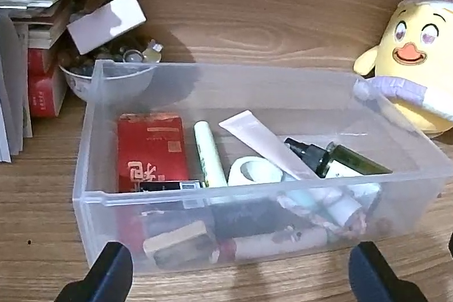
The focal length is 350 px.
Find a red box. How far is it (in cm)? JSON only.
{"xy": [150, 152], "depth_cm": 26.9}
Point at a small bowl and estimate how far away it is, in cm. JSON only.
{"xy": [115, 72], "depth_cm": 27.3}
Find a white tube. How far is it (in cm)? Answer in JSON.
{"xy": [265, 143], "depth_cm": 28.8}
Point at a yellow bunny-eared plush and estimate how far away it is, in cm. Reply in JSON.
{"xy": [430, 72], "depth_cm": 35.2}
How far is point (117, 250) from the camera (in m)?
0.104
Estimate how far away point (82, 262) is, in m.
0.204
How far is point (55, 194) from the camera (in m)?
0.245
